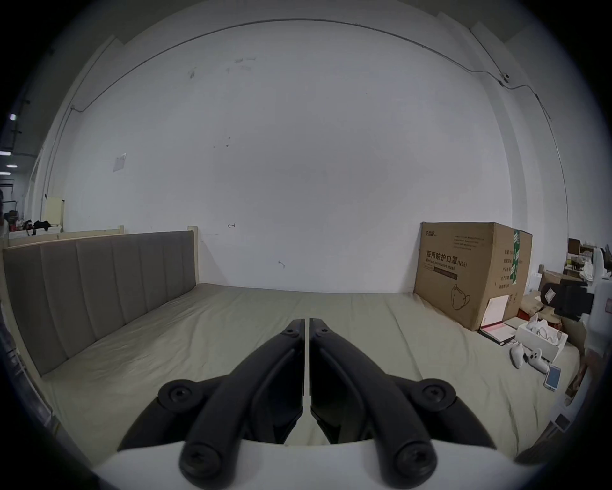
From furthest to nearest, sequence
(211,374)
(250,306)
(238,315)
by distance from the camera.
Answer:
(250,306), (238,315), (211,374)

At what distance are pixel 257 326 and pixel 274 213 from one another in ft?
2.174

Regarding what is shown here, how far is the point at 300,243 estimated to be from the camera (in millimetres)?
1092

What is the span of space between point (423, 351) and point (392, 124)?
4.471 feet

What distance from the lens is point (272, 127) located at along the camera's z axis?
102.0 centimetres

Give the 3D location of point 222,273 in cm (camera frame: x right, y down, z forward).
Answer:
(-55.1, 18.4, 110.3)

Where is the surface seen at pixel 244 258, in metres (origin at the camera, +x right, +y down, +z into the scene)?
(-0.385, 0.082, 1.097)

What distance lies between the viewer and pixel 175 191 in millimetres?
1047

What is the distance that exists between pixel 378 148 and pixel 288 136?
59.9cm

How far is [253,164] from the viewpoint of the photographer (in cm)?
104.3

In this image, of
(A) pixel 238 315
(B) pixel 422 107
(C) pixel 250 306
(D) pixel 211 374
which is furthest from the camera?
(B) pixel 422 107

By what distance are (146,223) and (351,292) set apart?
162.7 cm

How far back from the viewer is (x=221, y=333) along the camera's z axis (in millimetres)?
561

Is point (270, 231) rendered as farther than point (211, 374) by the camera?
Yes

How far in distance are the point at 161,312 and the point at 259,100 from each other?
143.0 centimetres

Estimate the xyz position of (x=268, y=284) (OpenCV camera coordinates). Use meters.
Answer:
(-0.236, 0.243, 1.111)

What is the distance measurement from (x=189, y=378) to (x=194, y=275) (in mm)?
843

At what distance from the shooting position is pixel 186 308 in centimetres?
70.9

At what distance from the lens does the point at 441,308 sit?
2.627ft

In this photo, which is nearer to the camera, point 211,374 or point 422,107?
point 211,374

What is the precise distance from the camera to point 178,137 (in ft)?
3.304

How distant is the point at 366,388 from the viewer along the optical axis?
0.048m
